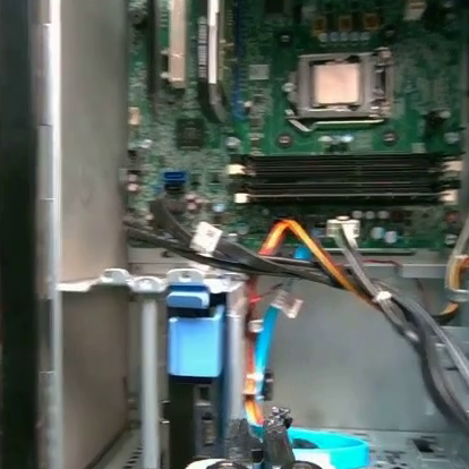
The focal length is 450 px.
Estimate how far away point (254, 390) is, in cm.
27.1
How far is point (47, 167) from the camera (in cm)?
19.3
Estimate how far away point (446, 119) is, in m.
0.315
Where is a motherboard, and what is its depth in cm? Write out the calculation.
Pixel: (303, 103)
Opposite edges: (128, 113), (463, 120)
Apparent span = √((463 - 128)² + (120 - 113)²) = 335 px
Physical span ≈ 24.6 cm
Depth = focal length · physical span / apparent span = 450 · 24.6 / 335 = 33.0 cm
